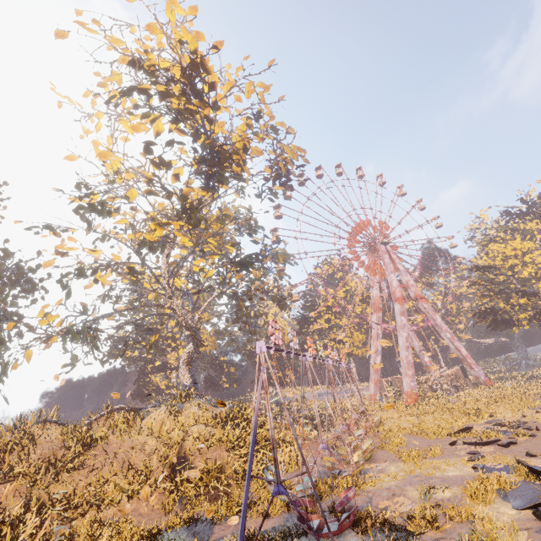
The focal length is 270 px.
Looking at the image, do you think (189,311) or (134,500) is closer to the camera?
(134,500)

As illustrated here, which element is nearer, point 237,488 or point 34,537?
point 34,537

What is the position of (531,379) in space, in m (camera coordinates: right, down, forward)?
(43.02, 17.92, 44.62)

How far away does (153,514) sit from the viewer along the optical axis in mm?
13211

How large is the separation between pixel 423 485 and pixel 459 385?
39.4 metres

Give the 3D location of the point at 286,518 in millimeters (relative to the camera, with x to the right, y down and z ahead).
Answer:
(626, 9939, 10836)

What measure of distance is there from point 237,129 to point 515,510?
22792 mm

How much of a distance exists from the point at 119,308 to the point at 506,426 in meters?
36.9

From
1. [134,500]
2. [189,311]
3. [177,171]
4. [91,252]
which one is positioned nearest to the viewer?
[134,500]

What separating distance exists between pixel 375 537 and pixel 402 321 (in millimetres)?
38203

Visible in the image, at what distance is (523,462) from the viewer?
38.0ft

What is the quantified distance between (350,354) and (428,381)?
1334 centimetres

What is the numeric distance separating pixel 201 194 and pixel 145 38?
9.49 metres

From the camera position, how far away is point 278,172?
2220cm

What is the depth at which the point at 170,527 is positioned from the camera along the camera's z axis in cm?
1032

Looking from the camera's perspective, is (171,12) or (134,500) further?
(134,500)

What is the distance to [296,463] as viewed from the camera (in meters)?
16.9

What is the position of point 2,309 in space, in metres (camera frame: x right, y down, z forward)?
(-31.02, 4.54, 31.27)

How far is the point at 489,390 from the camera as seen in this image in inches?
1487

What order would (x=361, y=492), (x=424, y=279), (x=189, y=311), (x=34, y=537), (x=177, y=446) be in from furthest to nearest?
1. (x=424, y=279)
2. (x=189, y=311)
3. (x=177, y=446)
4. (x=361, y=492)
5. (x=34, y=537)

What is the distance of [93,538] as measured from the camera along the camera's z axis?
9.94 m

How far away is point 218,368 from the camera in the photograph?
58031 mm

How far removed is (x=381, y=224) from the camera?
182 ft
